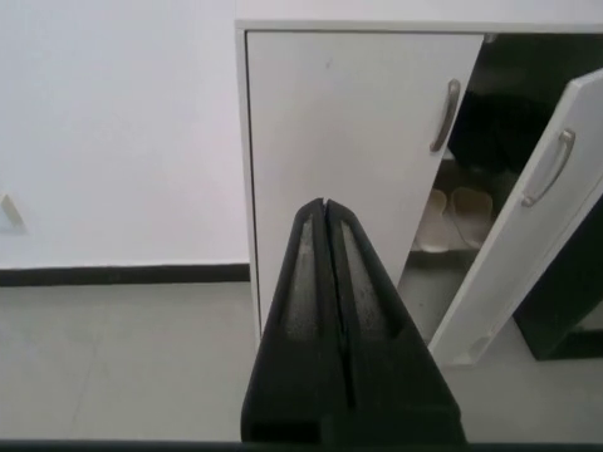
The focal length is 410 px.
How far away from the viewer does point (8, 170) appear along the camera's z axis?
29.36 inches

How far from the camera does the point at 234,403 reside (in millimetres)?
810

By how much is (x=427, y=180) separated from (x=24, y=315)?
35.96 inches

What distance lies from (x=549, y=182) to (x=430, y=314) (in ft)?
1.59

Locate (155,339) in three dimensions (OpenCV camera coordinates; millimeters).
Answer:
(-319, 247, 892)

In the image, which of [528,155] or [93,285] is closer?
[528,155]

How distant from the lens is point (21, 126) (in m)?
0.69

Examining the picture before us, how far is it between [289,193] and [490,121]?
321mm

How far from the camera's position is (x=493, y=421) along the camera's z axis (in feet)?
2.70

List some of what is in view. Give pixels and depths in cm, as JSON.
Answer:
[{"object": "closed door", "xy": [356, 150], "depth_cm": 45.6}, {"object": "open door", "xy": [555, 215], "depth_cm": 52.3}]

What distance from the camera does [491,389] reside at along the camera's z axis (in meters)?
0.86

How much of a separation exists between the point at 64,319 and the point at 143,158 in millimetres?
442

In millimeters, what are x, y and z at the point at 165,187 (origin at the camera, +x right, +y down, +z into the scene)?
(-263, -74, 795)

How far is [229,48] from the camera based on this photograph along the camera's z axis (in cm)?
61.9

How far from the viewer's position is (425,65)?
1.298 ft

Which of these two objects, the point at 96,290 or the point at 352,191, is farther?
the point at 96,290

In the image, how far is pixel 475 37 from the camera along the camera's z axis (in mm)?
383
